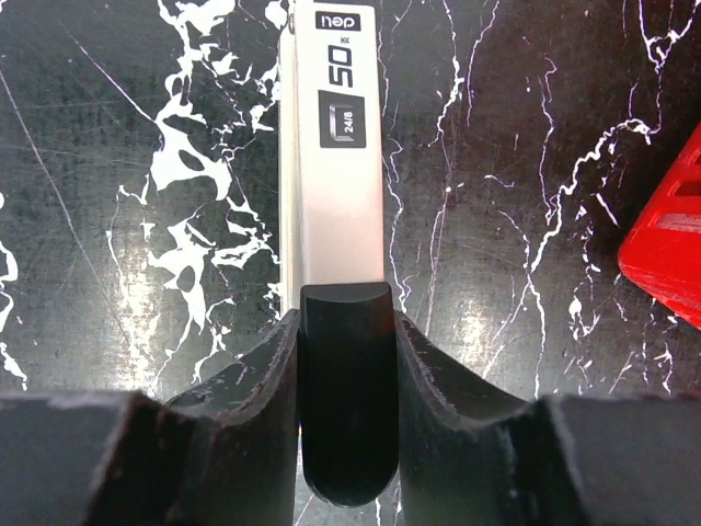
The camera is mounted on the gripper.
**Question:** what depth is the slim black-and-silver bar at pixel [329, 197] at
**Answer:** From the viewpoint of this photo, the slim black-and-silver bar at pixel [329, 197] is 12 cm away.

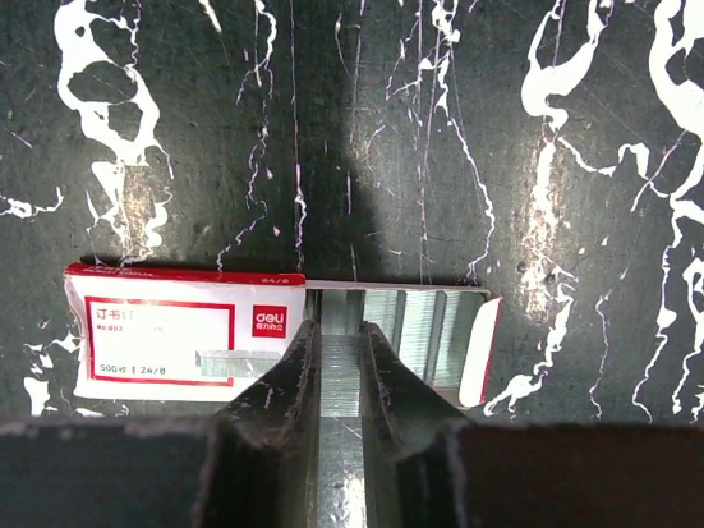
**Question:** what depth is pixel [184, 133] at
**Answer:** From the viewpoint of this photo, pixel [184, 133] is 14 cm away.

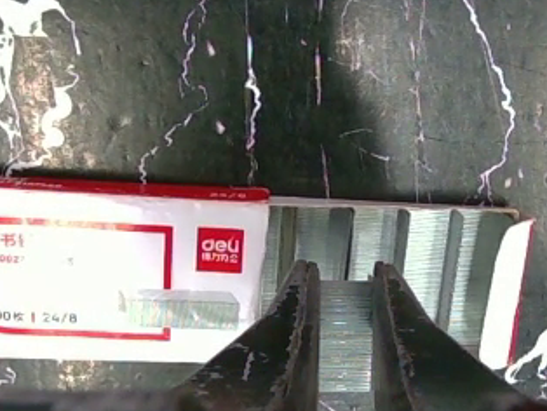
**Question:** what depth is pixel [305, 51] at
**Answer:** From the viewpoint of this photo, pixel [305, 51] is 15 cm away.

